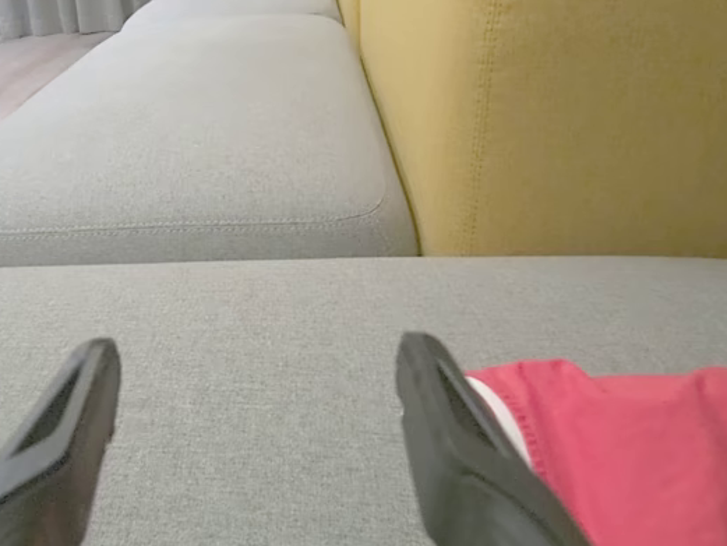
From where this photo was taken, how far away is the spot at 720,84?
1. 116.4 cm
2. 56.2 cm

2

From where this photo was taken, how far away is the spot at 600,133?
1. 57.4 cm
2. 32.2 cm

1

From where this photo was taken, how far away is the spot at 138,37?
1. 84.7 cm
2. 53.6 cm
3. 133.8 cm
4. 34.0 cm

3

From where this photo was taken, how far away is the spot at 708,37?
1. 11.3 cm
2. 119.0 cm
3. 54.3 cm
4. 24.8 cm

3

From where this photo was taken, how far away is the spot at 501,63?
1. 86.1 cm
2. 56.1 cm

2

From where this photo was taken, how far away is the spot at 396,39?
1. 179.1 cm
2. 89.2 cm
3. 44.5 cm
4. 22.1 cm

2

